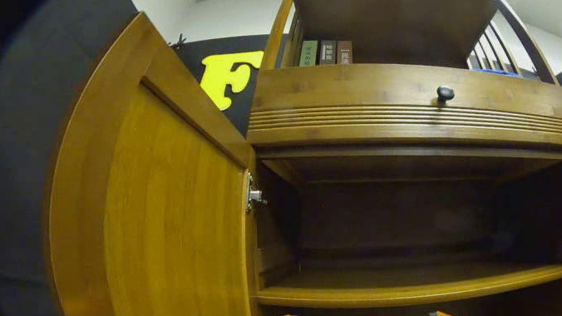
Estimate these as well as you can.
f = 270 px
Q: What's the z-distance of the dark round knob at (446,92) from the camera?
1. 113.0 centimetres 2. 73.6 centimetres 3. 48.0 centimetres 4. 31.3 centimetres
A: 4. 31.3 centimetres
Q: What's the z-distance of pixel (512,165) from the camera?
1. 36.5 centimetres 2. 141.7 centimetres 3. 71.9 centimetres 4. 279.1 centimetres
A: 1. 36.5 centimetres
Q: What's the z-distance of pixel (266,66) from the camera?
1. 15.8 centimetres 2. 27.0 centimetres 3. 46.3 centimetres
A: 3. 46.3 centimetres
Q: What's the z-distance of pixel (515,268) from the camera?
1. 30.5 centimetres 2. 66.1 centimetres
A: 1. 30.5 centimetres
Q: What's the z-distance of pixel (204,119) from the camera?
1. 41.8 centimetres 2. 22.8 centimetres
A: 2. 22.8 centimetres
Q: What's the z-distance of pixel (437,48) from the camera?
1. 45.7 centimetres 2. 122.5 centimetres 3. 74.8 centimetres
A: 3. 74.8 centimetres
